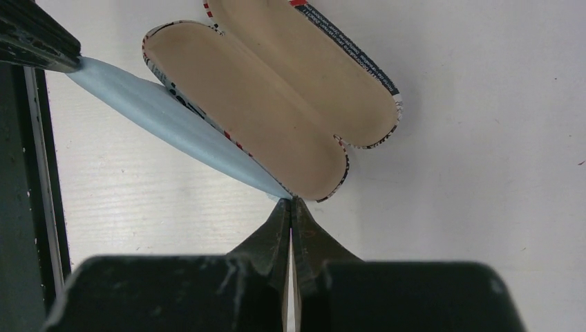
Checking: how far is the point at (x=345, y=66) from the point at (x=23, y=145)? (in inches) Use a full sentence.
The actual distance between the point at (x=345, y=66) and the point at (x=23, y=145) is close to 11.4 in.
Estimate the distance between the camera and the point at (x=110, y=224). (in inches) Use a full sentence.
From the lens, the point at (x=110, y=224) is about 10.1 in away.
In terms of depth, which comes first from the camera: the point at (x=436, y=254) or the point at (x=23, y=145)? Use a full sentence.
Measured from the camera, the closer of the point at (x=436, y=254) and the point at (x=23, y=145) is the point at (x=436, y=254).
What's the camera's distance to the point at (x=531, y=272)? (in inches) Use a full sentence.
The range from the camera to the point at (x=531, y=272) is 8.1 in.
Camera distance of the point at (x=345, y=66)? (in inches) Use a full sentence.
From where the picture was taken, the point at (x=345, y=66) is about 6.7 in away.
